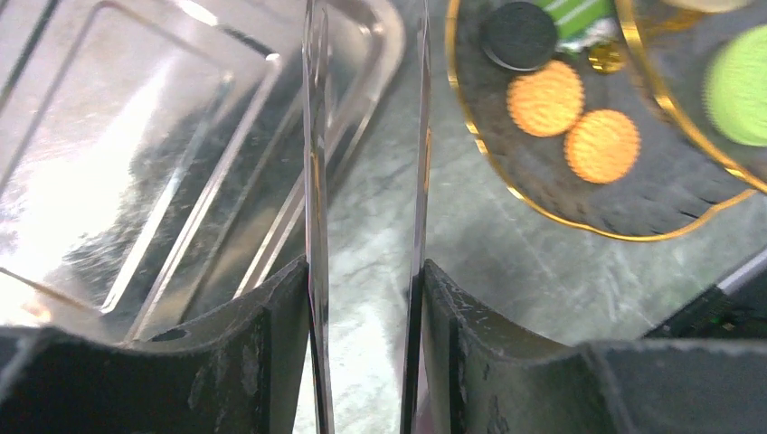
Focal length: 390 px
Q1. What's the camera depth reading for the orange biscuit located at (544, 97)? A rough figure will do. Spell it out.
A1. twenty-five centimetres

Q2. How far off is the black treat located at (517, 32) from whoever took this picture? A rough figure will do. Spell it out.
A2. twenty-four centimetres

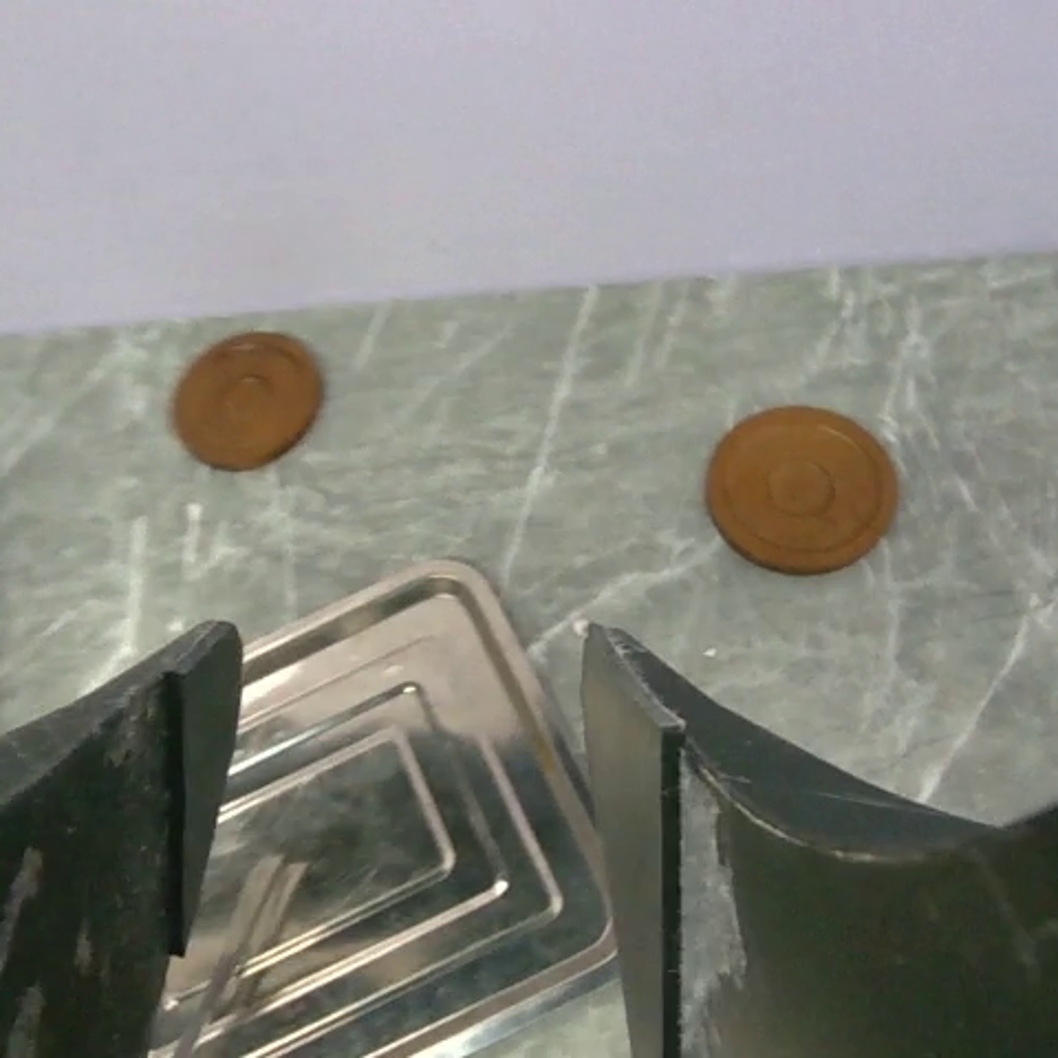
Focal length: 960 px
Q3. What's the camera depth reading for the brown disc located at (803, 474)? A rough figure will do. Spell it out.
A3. fifty-eight centimetres

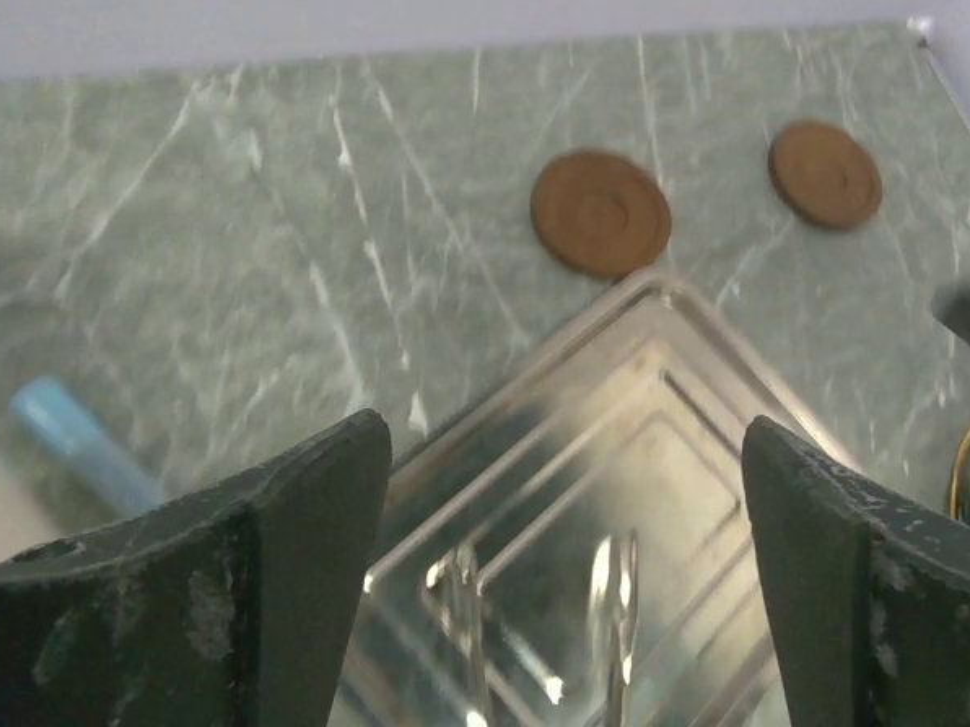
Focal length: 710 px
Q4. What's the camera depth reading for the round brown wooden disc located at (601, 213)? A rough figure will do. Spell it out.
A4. fifty-four centimetres

